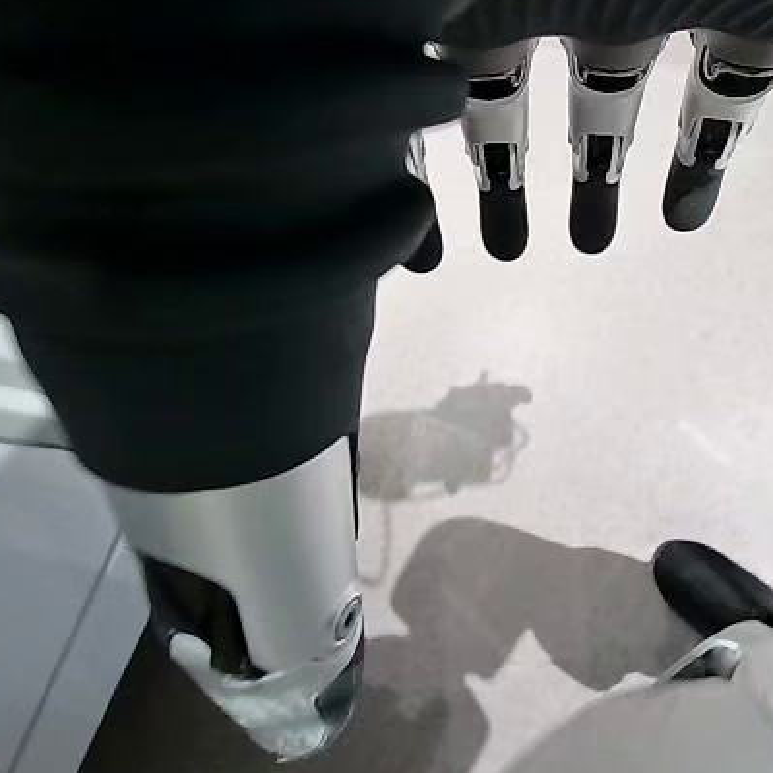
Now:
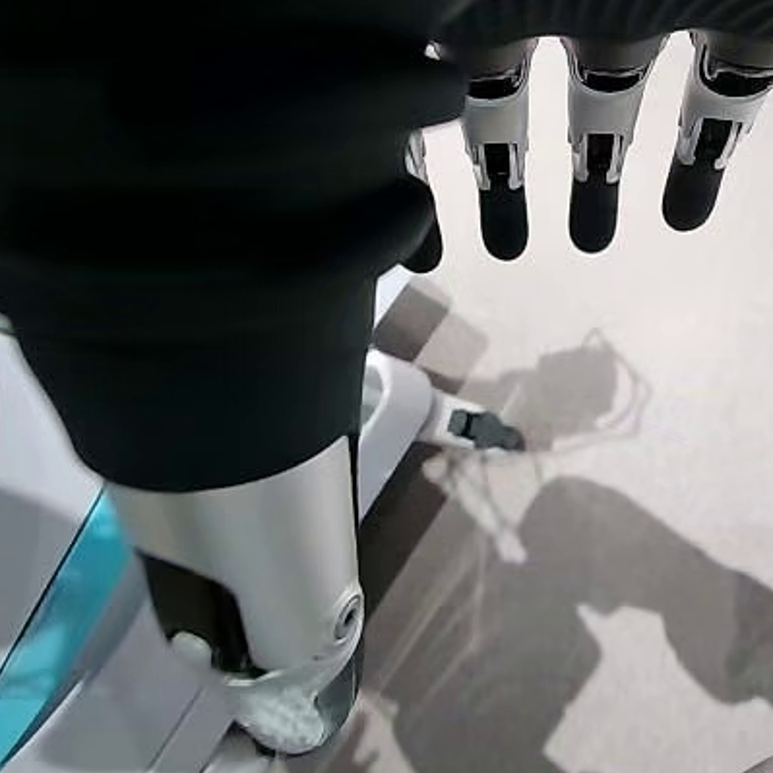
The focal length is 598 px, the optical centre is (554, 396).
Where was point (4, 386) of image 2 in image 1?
out of view
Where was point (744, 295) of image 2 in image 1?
[554, 271]
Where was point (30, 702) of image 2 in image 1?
out of view
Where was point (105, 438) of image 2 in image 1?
on the gripper
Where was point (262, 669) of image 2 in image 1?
on the gripper
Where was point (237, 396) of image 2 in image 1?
on the gripper
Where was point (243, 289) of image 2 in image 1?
on the gripper
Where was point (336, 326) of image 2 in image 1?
on the gripper
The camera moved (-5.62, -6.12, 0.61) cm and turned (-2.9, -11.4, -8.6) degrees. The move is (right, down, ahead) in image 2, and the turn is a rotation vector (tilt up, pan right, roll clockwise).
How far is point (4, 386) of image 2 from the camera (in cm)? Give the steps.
Match in image 1: out of view, so can't triangulate
Estimated depth ≈ 40.0 cm
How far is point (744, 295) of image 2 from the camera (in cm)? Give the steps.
Match in image 1: (554, 271)
Lens distortion: small
With the camera's turn undone = (554, 271) rotated by (2.9, 11.4, 8.6) degrees = (697, 246)
Shift in y = 246 - 295 = -49 px
Pixels from centre = 246 - 396 = -150 px
Depth = (focal length · move down - pixels from centre · move ahead) / shift = (598 · (-6.12) - (-150) · 0.61) / (-49) = (-3659.76 - (-91.5)) / (-49) = -3568.26 / (-49) = 72.8 cm
